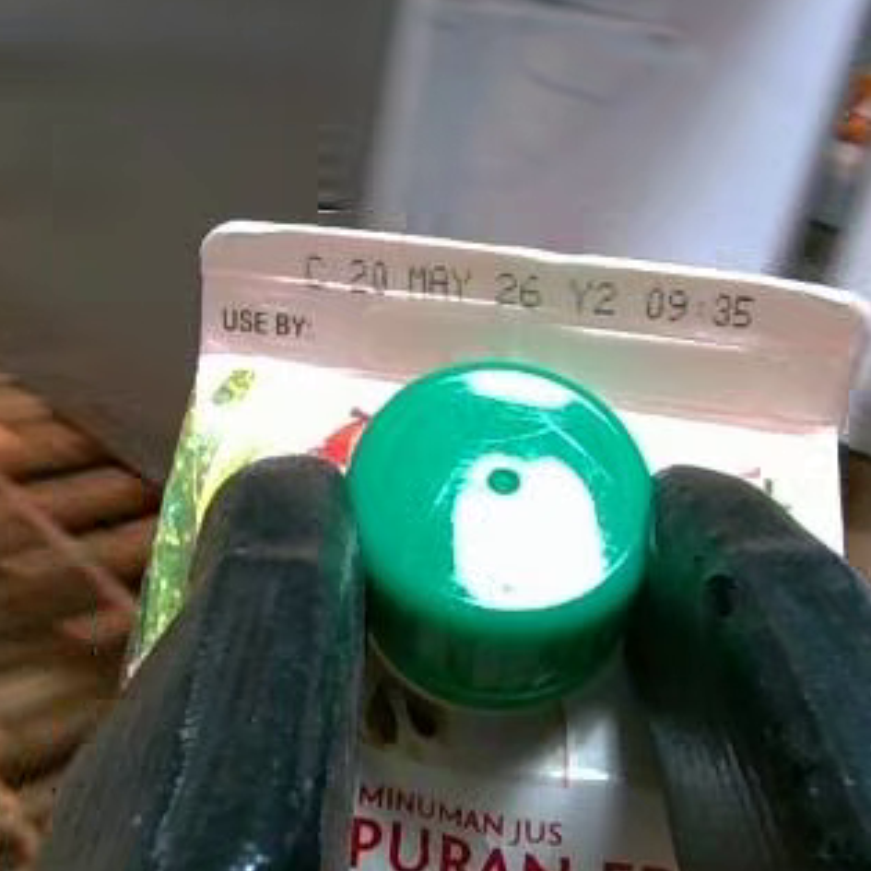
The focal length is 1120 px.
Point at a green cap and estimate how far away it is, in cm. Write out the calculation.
Pixel: (501, 488)
Opposite edges: (499, 363), (499, 709)
Span in the image = 709 - 363 = 346 px
Physical span ≈ 3.0 cm
Distance = focal length · physical span / span in the image = 1120 · 3.0 / 346 = 9.7 cm
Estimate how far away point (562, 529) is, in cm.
9.1
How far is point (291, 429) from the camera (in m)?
0.12
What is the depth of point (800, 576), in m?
0.07
